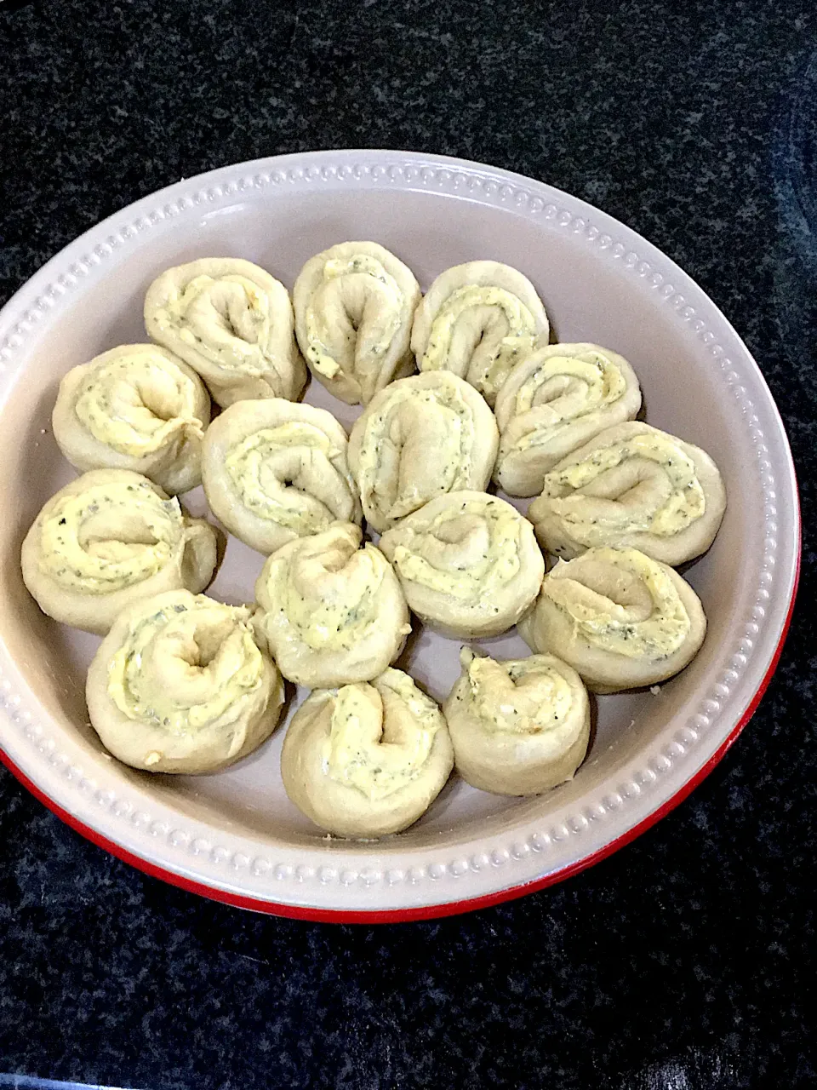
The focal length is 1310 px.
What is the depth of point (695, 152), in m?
0.562
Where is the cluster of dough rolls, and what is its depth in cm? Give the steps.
Pixel: (327, 509)
Edge pixels: (49, 504), (692, 559)
Size in pixels = √((692 - 49)² + (559 - 504)²) = 645 px
Physical size ≈ 21.9 cm
Depth = focal length × physical size / size in pixels = 1310 × 21.9 / 645 = 44.5 cm
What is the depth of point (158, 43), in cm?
58.5
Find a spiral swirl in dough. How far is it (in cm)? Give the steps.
Pixel: (183, 685)
Edge pixels: (88, 682), (281, 689)
Size in pixels = √((281 - 88)² + (689 - 682)²) = 193 px
Physical size ≈ 6.2 cm
Depth = focal length × physical size / size in pixels = 1310 × 6.2 / 193 = 42.1 cm
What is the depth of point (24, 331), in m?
0.464
